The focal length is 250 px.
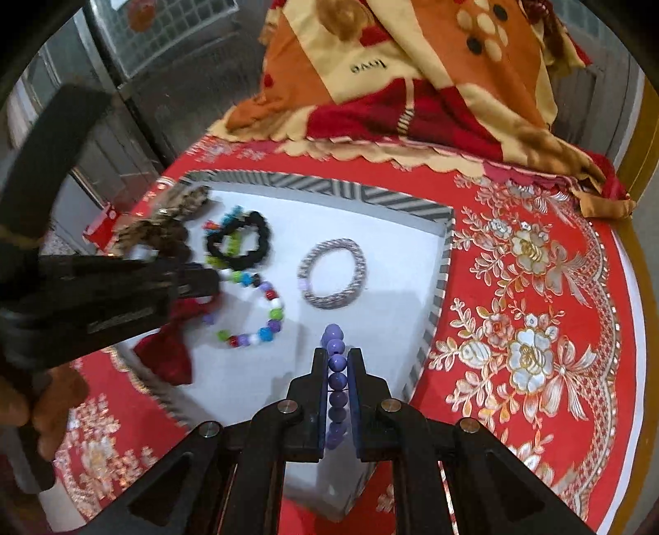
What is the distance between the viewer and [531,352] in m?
0.150

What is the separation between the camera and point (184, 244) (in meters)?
0.241

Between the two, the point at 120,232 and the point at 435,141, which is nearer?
the point at 120,232

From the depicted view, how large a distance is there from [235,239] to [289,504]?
0.234 meters

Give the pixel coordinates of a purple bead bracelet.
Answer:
(335, 362)

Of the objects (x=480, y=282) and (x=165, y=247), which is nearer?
(x=480, y=282)

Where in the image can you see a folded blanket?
[412, 74]

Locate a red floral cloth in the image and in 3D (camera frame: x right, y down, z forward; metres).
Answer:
(535,329), at (0.167, 0.030, 0.158)

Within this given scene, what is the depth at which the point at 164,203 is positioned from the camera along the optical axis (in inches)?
9.74

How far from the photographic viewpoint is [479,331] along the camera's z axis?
16.9cm

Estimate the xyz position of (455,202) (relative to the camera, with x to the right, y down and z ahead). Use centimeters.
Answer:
(12.8, -9.4, 23.0)

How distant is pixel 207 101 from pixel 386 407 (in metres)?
0.947

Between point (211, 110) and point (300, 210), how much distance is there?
0.753 meters

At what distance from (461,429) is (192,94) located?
3.312 ft

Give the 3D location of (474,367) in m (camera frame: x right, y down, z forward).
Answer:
(0.103, 0.054, 0.157)

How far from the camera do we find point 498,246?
0.199 m

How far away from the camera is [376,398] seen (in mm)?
85

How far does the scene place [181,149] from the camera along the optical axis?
83.5 centimetres

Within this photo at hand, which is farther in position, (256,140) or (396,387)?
(256,140)

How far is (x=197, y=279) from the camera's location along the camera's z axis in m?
0.146
